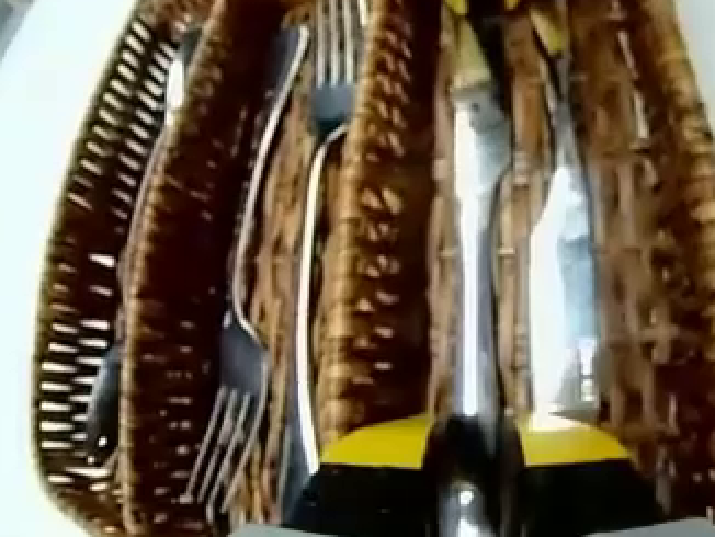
Q1. How far is the point at <115, 36> from me, looking through this camera? Use metres. Leave out the unit.
A1. 0.330

Q2. From this vantage point, how far off is the point at <382, 141>? Use metres. Leave out the unit.
A2. 0.125

Q3. Please identify which of the point at <227, 373> and the point at <593, 509> is nearest the camera.
A3. point at <593, 509>

Q4. Need to know if the point at <496, 531> is further from the camera than the point at <194, 461>.
A4. no

